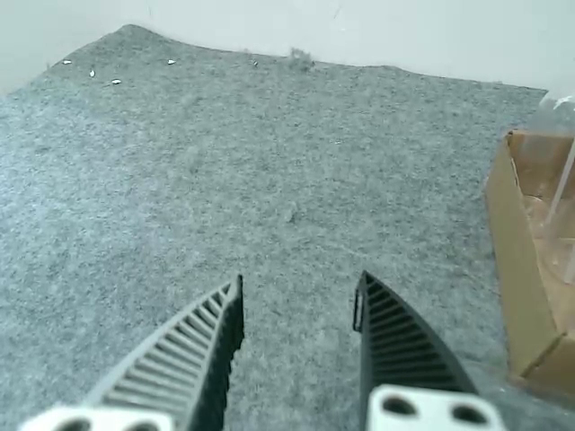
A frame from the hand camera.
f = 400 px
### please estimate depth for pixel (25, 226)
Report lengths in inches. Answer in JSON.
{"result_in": 13.0}

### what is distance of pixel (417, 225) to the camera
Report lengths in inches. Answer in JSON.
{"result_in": 12.6}

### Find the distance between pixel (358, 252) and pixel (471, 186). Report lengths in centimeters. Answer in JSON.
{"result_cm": 12.2}

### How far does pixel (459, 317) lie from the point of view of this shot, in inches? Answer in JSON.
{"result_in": 10.4}

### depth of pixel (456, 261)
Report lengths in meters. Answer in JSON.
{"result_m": 0.294}

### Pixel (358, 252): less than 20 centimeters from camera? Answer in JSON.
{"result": false}

